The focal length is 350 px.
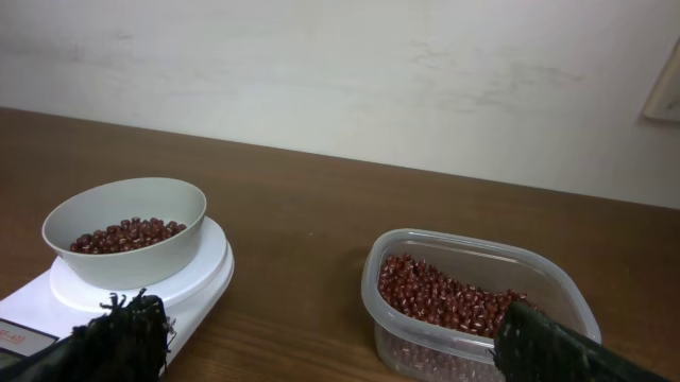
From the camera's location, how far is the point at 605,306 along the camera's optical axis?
356mm

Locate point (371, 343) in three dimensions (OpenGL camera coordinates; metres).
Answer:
(0.029, -0.130, -0.293)

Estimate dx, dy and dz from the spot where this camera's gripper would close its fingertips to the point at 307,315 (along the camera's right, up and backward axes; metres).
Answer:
(-0.027, -0.080, -0.220)

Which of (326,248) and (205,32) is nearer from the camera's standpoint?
(326,248)

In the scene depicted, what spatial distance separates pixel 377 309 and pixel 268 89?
484 mm

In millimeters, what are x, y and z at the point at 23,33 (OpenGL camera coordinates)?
(-604, 304, -661)

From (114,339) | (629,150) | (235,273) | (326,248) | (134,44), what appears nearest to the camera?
(114,339)

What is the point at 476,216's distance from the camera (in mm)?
494

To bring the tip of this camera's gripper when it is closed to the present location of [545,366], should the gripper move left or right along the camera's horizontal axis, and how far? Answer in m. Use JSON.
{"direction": "right", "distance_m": 0.047}

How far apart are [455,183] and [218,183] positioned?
38.6 centimetres

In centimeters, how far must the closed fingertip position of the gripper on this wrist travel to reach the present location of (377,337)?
19.4

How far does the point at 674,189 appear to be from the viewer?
21.73 inches

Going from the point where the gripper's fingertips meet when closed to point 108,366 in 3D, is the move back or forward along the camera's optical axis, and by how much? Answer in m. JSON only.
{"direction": "back", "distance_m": 0.024}

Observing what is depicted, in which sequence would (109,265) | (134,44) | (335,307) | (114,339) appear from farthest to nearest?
(134,44)
(335,307)
(109,265)
(114,339)

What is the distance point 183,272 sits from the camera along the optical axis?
0.29 m

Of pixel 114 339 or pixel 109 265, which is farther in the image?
pixel 109 265

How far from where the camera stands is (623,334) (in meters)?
0.32

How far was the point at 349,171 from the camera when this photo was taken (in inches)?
23.33

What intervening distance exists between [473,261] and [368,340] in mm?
116

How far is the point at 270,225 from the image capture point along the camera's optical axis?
43.5 centimetres

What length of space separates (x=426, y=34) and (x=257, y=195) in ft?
1.16

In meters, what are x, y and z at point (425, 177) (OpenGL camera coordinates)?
(0.152, 0.022, -0.595)

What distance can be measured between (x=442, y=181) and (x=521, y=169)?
0.14m

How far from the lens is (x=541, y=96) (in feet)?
1.74

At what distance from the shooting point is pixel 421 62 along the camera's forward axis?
1.782ft

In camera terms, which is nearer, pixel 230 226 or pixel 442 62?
pixel 230 226

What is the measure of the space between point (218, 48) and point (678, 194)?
80.3cm
